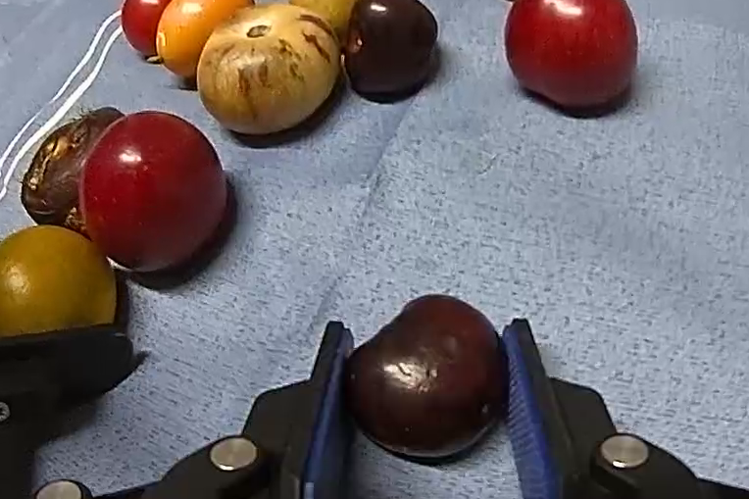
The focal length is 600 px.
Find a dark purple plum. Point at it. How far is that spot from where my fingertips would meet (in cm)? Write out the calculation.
Where the fingertips would meet: at (436, 353), depth: about 12.9 cm
Dark purple plum: at (425, 376), depth: about 10.2 cm
Forward = object depth - fingertip depth = 10.2 - 12.9 = -2.7 cm
Right of the fingertips: about -0.2 cm
Down from the fingertips: about -0.3 cm
Straight-line distance = sqrt(forward^2 + right^2 + down^2) = sqrt((-2.7)^2 + (-0.2)^2 + (-0.3)^2) = 2.7 cm
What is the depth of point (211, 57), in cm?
16.7
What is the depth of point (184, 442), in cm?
11.7
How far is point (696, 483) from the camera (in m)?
0.069
